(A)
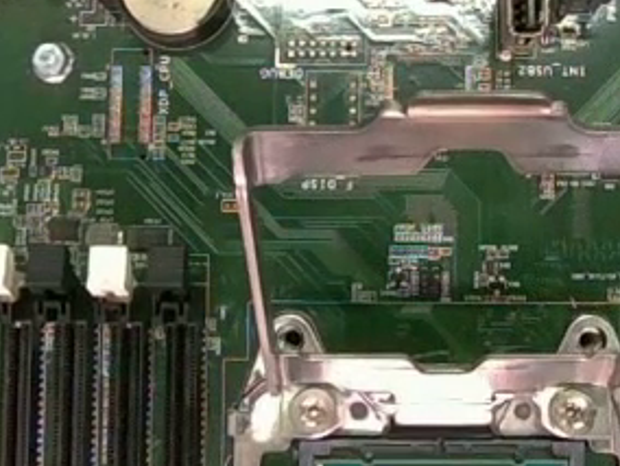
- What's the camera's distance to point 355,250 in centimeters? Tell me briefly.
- Estimated at 16 cm.
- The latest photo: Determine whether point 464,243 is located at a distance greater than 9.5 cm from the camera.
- yes
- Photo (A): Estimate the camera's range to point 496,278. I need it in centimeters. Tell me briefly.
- 16 cm, roughly.
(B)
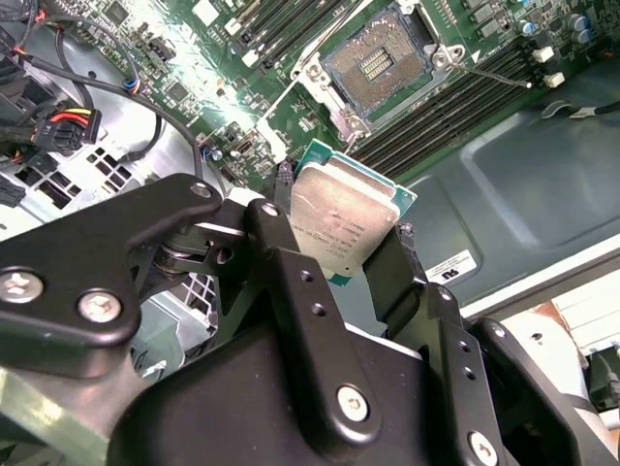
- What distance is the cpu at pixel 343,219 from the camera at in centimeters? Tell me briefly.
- The camera is 15 cm from the cpu at pixel 343,219.
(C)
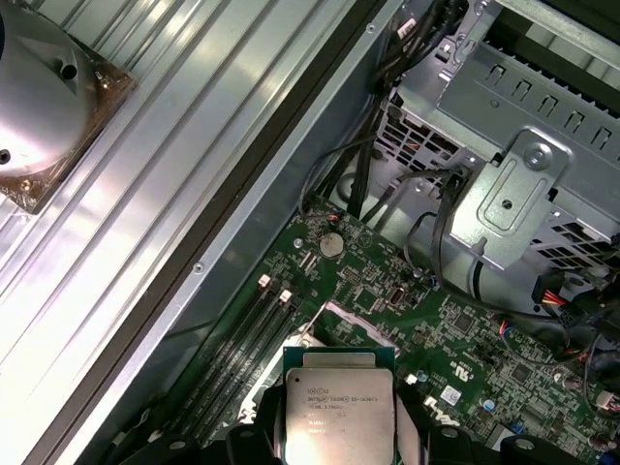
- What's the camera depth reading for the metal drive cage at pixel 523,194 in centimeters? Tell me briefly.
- I'd estimate 24 cm.
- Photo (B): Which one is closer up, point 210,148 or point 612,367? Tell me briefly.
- Going with point 210,148.
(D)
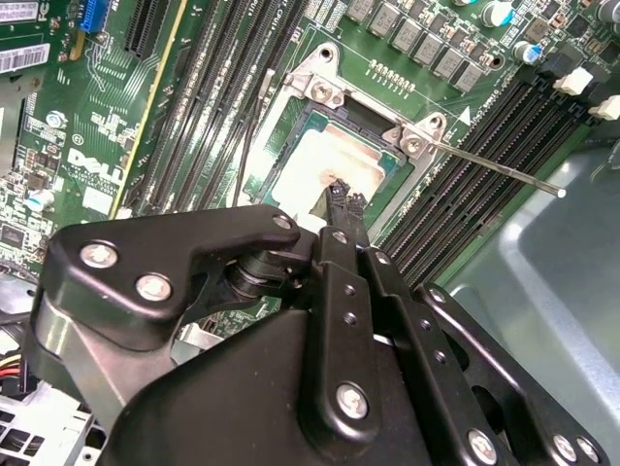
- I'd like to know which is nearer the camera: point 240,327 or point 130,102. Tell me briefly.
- I'd say point 130,102.
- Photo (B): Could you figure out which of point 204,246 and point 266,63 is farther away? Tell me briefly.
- Point 266,63, it's more distant.
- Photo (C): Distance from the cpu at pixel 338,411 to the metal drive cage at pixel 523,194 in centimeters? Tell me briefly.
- It comes to 18 cm.
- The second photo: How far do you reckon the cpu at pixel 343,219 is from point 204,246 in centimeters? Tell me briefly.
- My estimate is 6 cm.
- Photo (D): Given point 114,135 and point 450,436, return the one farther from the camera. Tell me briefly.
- Point 114,135, I'd say.
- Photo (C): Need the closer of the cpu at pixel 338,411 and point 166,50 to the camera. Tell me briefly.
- The cpu at pixel 338,411 sits closer.
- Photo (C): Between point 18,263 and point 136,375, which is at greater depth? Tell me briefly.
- Point 18,263 lies farther out.
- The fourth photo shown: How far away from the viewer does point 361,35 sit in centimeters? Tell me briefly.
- Around 15 cm.
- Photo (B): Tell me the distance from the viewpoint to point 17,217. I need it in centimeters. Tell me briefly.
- About 24 cm from the camera.
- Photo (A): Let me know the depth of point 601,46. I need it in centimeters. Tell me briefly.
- Estimated at 16 cm.
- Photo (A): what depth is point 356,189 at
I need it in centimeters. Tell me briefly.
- Somewhere near 16 cm.
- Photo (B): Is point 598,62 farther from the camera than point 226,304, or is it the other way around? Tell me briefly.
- Point 598,62 is farther.
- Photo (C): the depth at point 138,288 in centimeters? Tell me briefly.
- 35 cm from the camera.
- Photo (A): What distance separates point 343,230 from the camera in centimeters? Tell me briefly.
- Maybe 16 cm.
